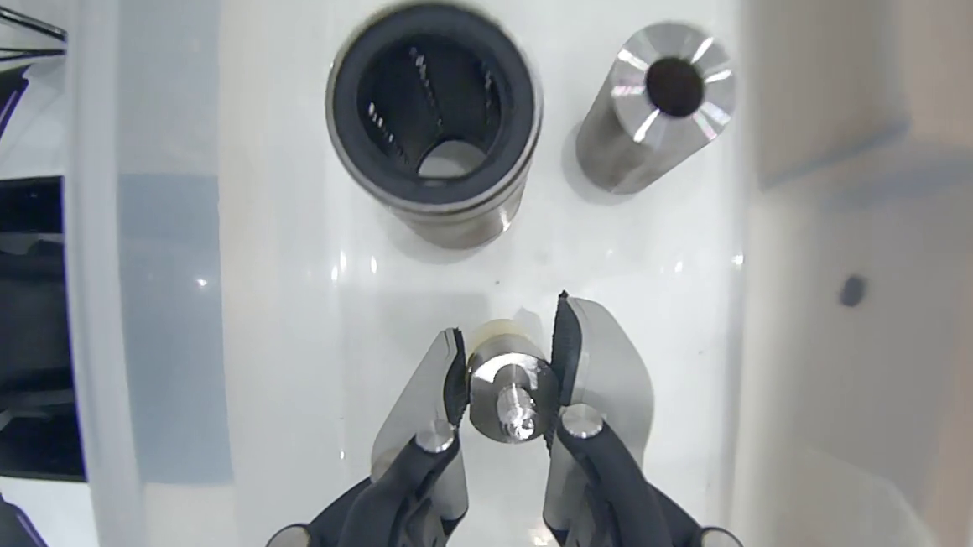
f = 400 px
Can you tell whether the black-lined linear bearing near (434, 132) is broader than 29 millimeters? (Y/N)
Y
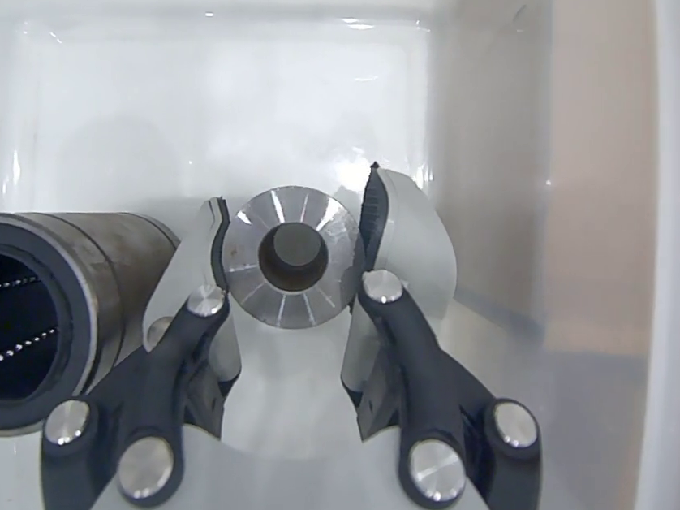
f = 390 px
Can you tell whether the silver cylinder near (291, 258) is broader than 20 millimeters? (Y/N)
Y
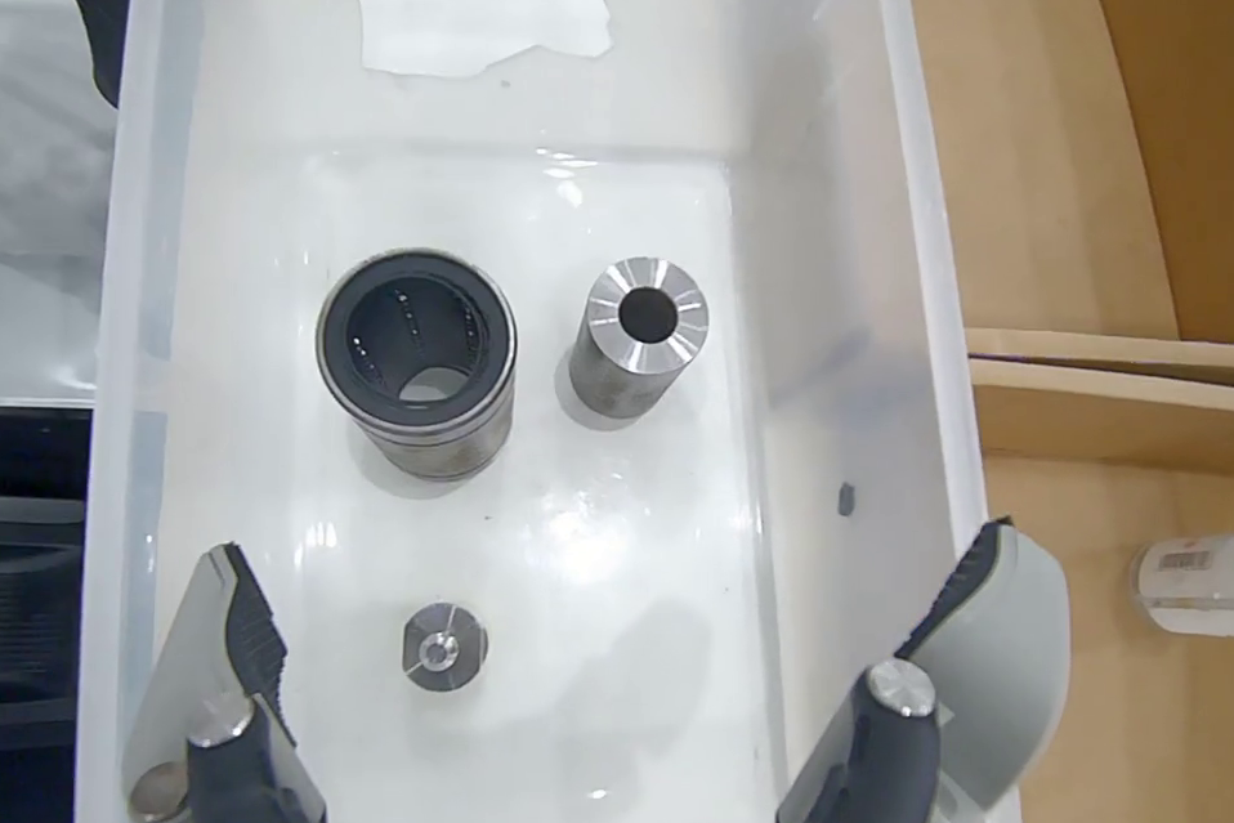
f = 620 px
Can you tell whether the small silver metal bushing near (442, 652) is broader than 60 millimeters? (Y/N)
N
